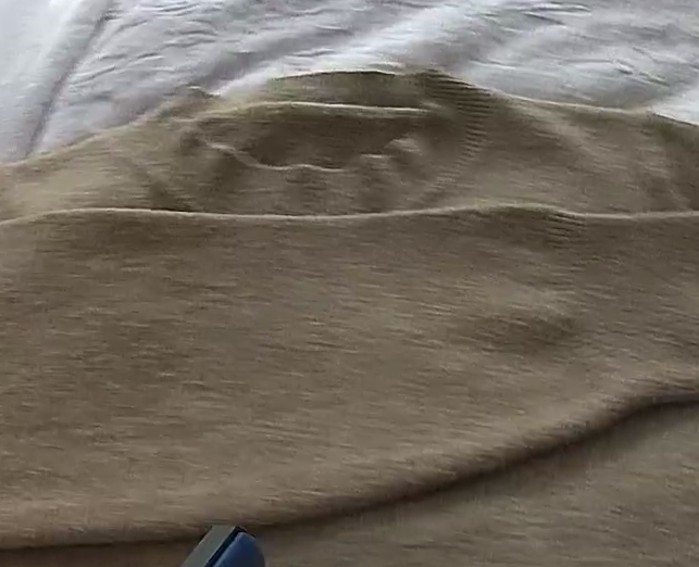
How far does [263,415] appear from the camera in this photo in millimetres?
213

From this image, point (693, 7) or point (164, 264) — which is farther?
point (693, 7)

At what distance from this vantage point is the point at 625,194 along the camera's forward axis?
26.2cm

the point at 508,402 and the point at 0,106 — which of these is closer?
the point at 508,402

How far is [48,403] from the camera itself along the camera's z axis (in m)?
0.22

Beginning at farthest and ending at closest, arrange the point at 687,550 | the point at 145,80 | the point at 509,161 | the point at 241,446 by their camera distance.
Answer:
1. the point at 145,80
2. the point at 509,161
3. the point at 241,446
4. the point at 687,550

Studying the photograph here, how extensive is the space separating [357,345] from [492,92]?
0.14 meters

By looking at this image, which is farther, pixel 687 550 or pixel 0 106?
pixel 0 106

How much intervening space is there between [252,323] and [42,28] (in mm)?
294

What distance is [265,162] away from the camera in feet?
0.93

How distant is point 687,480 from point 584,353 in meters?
0.06

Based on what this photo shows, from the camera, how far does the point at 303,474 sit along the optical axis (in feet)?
0.65

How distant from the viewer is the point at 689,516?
175 mm

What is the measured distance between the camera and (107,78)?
0.34 meters

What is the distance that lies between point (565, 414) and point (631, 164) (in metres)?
0.13

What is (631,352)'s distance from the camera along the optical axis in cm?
21.8

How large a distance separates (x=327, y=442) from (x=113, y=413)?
75mm

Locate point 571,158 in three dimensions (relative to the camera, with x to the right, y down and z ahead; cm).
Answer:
(9.4, -5.6, 27.6)

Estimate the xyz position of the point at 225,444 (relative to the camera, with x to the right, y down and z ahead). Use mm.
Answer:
(-41, 49, 207)

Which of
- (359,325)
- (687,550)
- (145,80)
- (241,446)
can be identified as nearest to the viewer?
(687,550)

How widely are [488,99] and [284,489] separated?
0.631 ft

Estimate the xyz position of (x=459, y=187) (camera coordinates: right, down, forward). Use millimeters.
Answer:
(45, -41, 279)

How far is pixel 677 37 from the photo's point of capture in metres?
0.33
